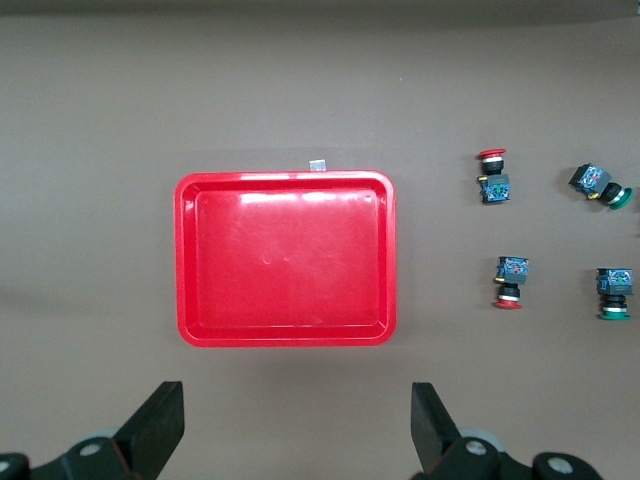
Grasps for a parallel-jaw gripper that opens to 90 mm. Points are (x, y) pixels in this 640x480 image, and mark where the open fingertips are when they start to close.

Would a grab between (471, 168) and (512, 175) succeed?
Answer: Yes

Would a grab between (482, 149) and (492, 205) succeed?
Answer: Yes

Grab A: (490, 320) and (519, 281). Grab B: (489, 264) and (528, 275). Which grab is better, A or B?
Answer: B

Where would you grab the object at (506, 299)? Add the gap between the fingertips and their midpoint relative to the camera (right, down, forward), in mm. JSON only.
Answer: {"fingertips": [[499, 309], [512, 253]], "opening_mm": 90, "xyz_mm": [284, 58, 598]}

